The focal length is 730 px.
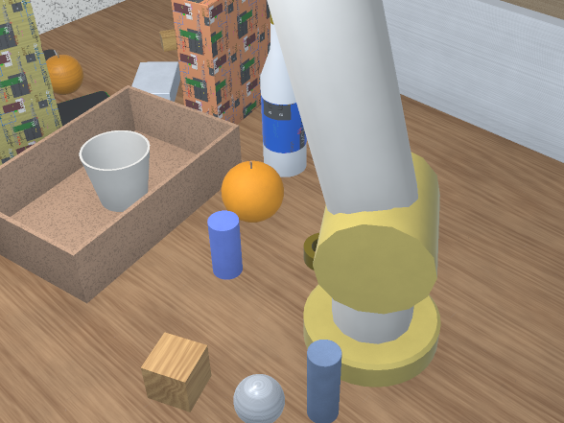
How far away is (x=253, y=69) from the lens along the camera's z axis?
109.5 cm

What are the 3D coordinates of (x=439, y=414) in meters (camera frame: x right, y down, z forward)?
(0.153, 0.197, 0.704)

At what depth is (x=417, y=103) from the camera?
1143 mm

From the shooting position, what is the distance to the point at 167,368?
2.273 ft

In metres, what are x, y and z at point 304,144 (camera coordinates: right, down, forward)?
(0.030, -0.091, 0.987)

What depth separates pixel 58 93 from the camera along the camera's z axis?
116.6cm

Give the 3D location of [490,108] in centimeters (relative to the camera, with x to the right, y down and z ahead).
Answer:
(30.0, -14.8, 105.8)

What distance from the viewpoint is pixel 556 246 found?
34.84 inches

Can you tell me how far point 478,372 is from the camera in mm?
742

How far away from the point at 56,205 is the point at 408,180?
527mm

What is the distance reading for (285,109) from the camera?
36.78 inches

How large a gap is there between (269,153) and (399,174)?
39.7cm

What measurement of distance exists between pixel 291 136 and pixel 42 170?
0.33 metres

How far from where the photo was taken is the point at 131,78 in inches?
48.15

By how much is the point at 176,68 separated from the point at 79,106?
0.542ft

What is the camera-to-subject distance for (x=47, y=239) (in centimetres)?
79.9
